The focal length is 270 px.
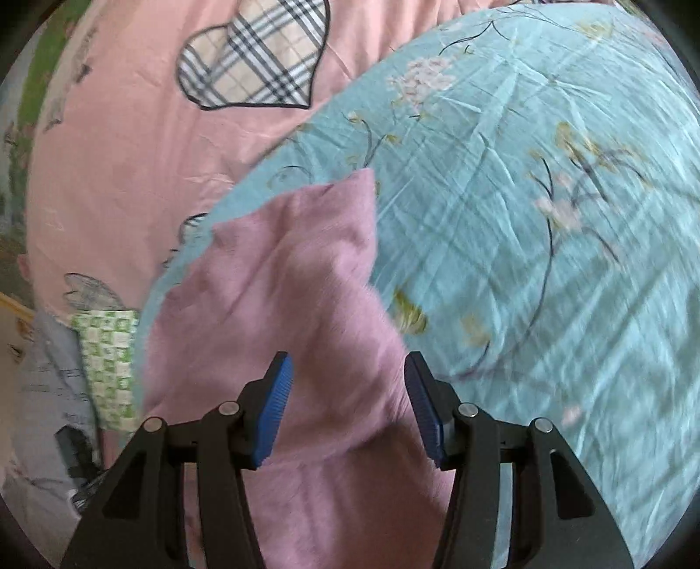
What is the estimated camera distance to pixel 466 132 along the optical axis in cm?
15.3

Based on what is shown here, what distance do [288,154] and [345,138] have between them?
74 millimetres

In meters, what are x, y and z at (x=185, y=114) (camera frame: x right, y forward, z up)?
(-0.184, 0.216, 0.201)

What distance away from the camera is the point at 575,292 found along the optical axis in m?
0.11

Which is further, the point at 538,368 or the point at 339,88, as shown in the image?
the point at 339,88

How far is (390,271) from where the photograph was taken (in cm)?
17.7

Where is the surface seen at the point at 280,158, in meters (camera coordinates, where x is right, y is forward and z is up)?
(-0.075, 0.267, 0.147)

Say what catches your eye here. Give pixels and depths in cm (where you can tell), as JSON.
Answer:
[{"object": "sweater", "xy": [298, 280]}, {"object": "teal sheet", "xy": [525, 197], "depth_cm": 12.9}, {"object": "grey garment", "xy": [44, 394]}]

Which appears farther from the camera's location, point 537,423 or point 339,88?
point 339,88

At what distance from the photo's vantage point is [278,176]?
264 mm

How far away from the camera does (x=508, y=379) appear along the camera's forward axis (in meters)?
0.12

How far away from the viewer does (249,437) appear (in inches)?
2.66

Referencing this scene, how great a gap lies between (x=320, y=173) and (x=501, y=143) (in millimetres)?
158

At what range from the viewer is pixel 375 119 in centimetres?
20.3

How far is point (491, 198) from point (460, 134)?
0.187 feet

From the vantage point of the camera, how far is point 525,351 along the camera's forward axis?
0.12 meters

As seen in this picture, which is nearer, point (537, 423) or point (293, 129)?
point (537, 423)

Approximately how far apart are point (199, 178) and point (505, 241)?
1.145 feet
